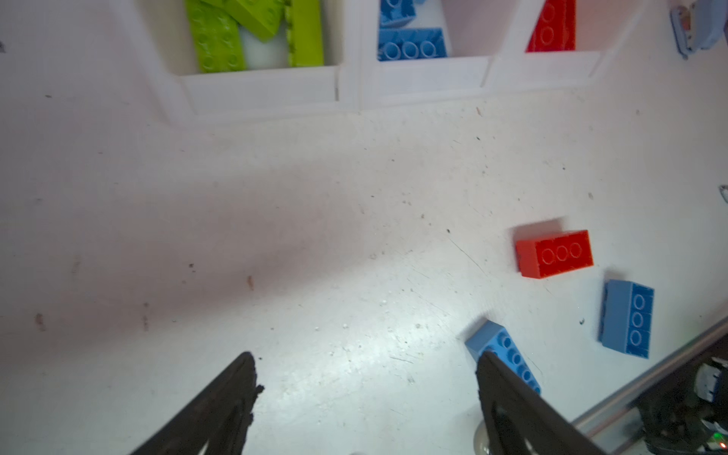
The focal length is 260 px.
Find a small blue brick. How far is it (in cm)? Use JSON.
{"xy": [628, 297], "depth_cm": 24.4}
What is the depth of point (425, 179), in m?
0.227
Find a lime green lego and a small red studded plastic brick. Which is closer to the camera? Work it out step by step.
Lime green lego: at (213, 27), depth ~ 18.1 cm
Small red studded plastic brick: at (552, 254), depth ~ 22.7 cm
Depths: 18.1 < 22.7
Closer to the camera: lime green lego
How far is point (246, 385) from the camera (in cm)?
8.9
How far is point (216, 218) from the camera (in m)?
0.186
